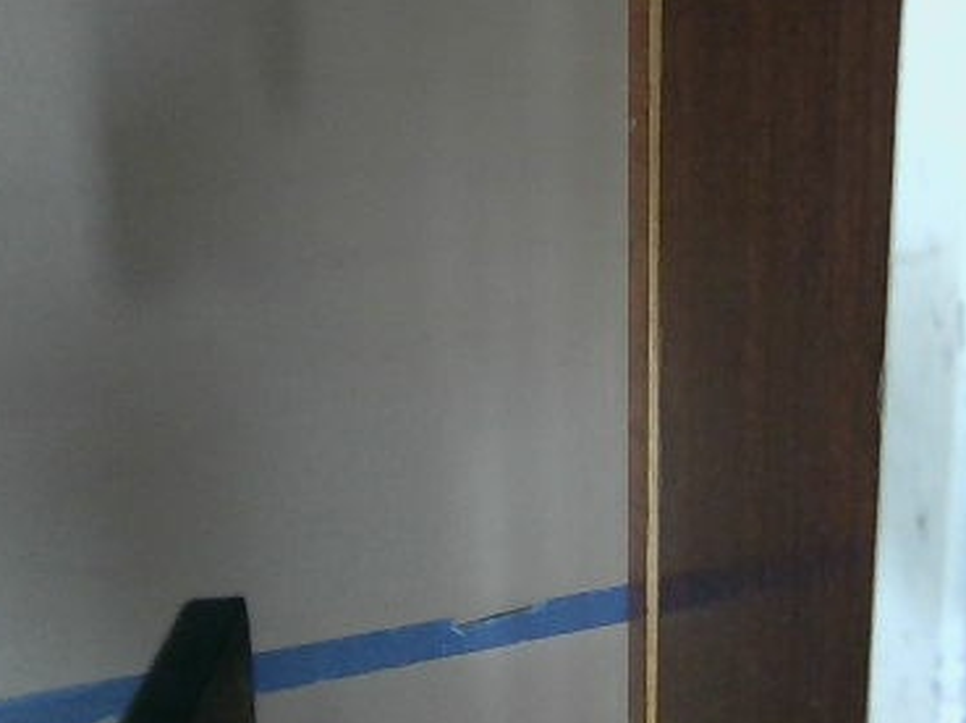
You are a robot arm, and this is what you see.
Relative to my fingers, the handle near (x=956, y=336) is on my right.
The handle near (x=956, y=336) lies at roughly 118mm from the camera.
